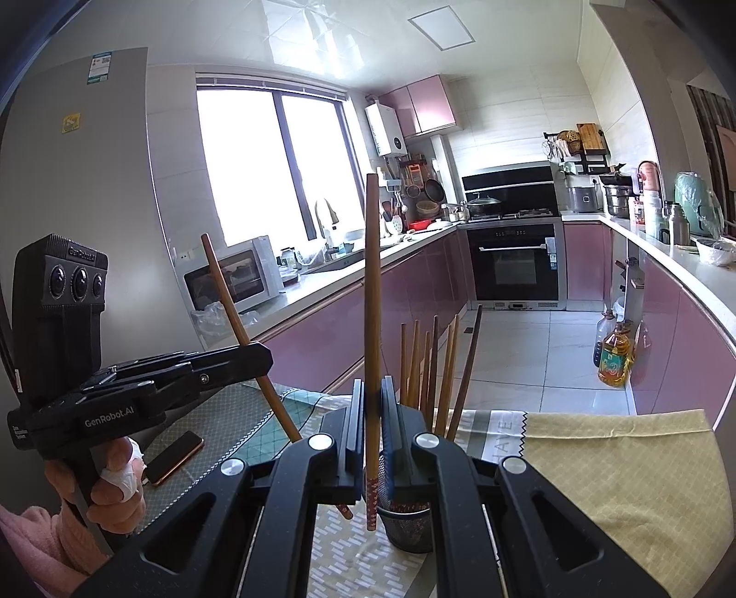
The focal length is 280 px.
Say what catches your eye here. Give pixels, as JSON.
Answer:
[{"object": "black mesh cup", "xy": [410, 525]}, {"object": "patterned cloth", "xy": [621, 469]}]

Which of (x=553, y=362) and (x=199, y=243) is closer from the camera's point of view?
(x=199, y=243)

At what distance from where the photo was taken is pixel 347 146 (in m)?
2.15

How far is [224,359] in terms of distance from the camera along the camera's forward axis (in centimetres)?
13.3

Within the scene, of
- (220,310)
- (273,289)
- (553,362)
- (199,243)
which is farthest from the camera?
(553,362)

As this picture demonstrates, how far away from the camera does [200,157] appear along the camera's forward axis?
1080 mm

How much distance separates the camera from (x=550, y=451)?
0.871ft

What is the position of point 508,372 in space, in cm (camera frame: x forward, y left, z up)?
(152.6, -83.1, -32.2)

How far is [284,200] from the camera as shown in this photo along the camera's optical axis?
168.3 centimetres

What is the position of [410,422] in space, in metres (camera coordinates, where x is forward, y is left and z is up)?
(0.091, -0.014, -0.035)

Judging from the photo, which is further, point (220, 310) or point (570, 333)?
point (570, 333)

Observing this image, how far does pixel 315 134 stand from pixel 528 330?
223.7cm

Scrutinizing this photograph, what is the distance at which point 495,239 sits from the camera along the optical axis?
6.757ft

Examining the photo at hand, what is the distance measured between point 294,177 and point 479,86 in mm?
2020

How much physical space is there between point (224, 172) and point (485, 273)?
2088 mm

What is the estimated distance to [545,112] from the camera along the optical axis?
5.483ft

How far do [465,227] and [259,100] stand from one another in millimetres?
1872

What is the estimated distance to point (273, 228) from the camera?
1.63 metres
